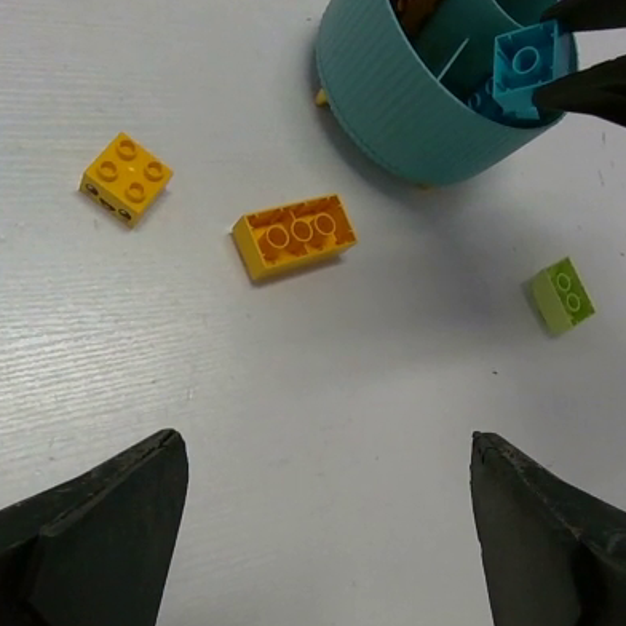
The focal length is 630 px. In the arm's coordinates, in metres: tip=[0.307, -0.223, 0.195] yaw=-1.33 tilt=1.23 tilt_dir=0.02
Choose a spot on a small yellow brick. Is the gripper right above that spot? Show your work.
Small yellow brick: pixel (125, 178)
Where the gripper would land: (143, 501)
Offset right in the picture ≈ -0.028 m
Offset up in the picture ≈ 0.153 m
Picture right, in the arm's axes = (cos(yaw), sin(yaw)) = (cos(-1.33), sin(-1.33)) = (0.238, -0.971)
Picture up, in the arm's axes = (-sin(yaw), cos(yaw)) = (0.971, 0.238)
Move = offset right * picture right + offset up * picture up = -0.028 * (0.238, -0.971) + 0.153 * (0.971, 0.238) = (0.142, 0.064) m
Goal = tip + move = (0.307, -0.223) + (0.142, 0.064) = (0.449, -0.159) m
Length of the move = sqrt(0.142^2 + 0.064^2) = 0.156 m
Lined up (within 0.02 m)? 0.156 >= 0.02, so no
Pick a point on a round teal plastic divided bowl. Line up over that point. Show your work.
Round teal plastic divided bowl: pixel (390, 104)
Where the gripper would land: (143, 501)
Offset right in the picture ≈ 0.097 m
Offset up in the picture ≈ 0.214 m
Picture right, in the arm's axes = (cos(yaw), sin(yaw)) = (cos(-1.33), sin(-1.33)) = (0.238, -0.971)
Picture up, in the arm's axes = (-sin(yaw), cos(yaw)) = (0.971, 0.238)
Move = offset right * picture right + offset up * picture up = 0.097 * (0.238, -0.971) + 0.214 * (0.971, 0.238) = (0.231, -0.043) m
Goal = tip + move = (0.307, -0.223) + (0.231, -0.043) = (0.538, -0.266) m
Length of the move = sqrt(0.231^2 + (-0.043)^2) = 0.235 m
Lined up to begin with (within 0.02 m)? 0.235 >= 0.02, so no
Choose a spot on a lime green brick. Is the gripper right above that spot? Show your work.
Lime green brick: pixel (558, 293)
Where the gripper would land: (143, 501)
Offset right in the picture ≈ 0.272 m
Offset up in the picture ≈ 0.158 m
Picture right, in the arm's axes = (cos(yaw), sin(yaw)) = (cos(-1.33), sin(-1.33)) = (0.238, -0.971)
Picture up, in the arm's axes = (-sin(yaw), cos(yaw)) = (0.971, 0.238)
Move = offset right * picture right + offset up * picture up = 0.272 * (0.238, -0.971) + 0.158 * (0.971, 0.238) = (0.218, -0.227) m
Goal = tip + move = (0.307, -0.223) + (0.218, -0.227) = (0.525, -0.450) m
Length of the move = sqrt(0.218^2 + (-0.227)^2) = 0.315 m
Lined up (within 0.02 m)? 0.315 >= 0.02, so no
